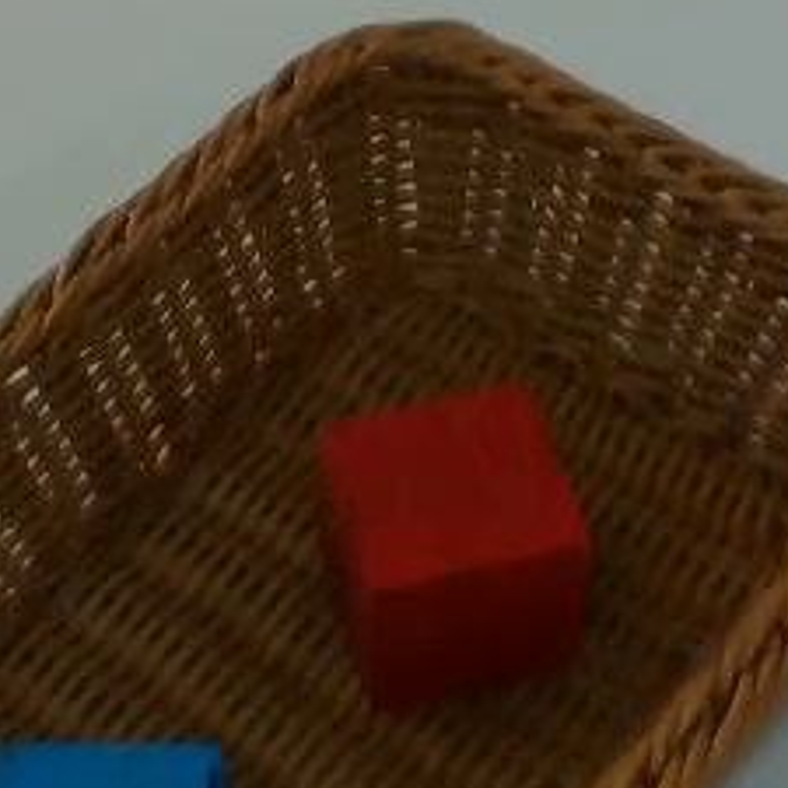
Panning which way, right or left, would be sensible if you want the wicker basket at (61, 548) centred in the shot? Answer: left
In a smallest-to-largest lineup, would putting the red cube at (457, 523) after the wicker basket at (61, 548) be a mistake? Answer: yes
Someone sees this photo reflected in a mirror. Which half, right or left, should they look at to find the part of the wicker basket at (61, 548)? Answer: right
